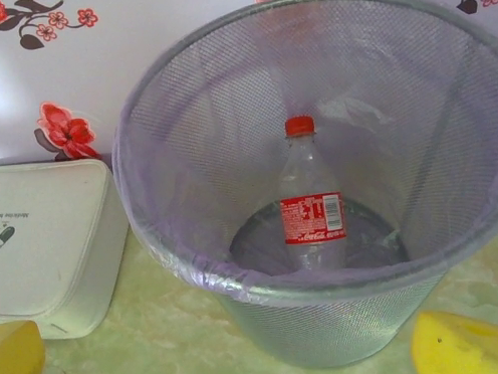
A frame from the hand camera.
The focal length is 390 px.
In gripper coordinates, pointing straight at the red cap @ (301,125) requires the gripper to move down.
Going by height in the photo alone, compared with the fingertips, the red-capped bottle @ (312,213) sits higher.
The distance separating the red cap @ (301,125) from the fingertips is 34 cm.
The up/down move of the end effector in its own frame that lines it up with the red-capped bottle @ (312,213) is 11 cm down.
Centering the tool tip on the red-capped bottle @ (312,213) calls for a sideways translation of 9 cm to the right.
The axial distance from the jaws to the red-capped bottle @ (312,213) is 26 cm.
